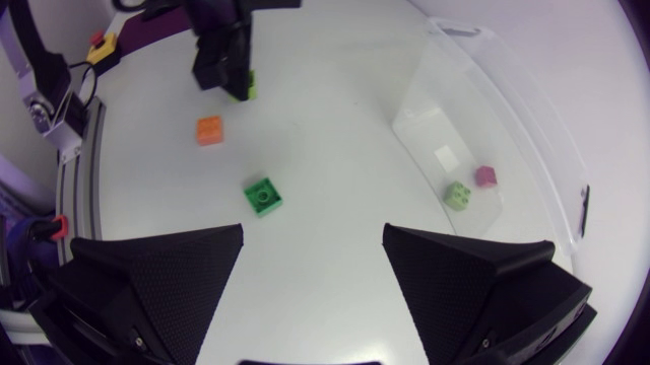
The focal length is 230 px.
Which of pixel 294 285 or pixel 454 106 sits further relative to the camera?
pixel 294 285

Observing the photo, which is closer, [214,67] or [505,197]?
[214,67]

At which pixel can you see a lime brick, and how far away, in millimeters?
(458, 195), 251 millimeters

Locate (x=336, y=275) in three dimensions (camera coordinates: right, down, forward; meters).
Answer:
(0.023, 0.116, 0.238)

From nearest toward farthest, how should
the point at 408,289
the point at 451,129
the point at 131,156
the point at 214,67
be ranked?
1. the point at 408,289
2. the point at 214,67
3. the point at 451,129
4. the point at 131,156

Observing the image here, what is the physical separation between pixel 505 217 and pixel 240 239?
253 mm

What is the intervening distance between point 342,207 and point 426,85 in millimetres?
174

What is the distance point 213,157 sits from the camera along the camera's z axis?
0.896 ft

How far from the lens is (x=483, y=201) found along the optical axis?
8.28 inches

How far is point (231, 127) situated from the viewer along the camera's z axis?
29.4 centimetres

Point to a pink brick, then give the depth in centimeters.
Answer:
(488, 174), 19.2 centimeters

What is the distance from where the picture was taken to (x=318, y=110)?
32.5 cm

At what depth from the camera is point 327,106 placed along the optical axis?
12.98 inches

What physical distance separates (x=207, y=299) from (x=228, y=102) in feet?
0.97

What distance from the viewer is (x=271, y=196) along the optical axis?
0.826 feet

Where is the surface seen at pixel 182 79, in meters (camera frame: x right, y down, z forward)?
(-0.224, -0.153, 0.319)

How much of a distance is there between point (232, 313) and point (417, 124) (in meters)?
0.32

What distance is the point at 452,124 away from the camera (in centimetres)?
21.7

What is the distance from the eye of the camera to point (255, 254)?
23.5cm

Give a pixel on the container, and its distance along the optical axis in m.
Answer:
(488,112), 0.159 m
